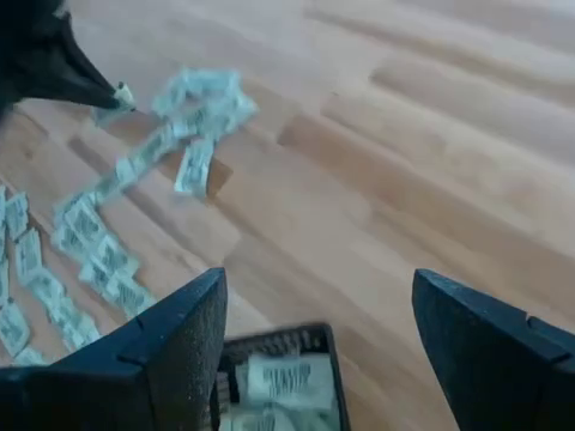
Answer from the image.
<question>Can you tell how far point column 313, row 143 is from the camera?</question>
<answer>approximately 0.360m</answer>
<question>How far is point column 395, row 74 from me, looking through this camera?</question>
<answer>approximately 0.353m</answer>
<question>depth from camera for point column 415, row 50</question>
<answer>approximately 0.354m</answer>
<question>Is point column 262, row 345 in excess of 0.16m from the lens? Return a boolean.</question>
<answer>true</answer>
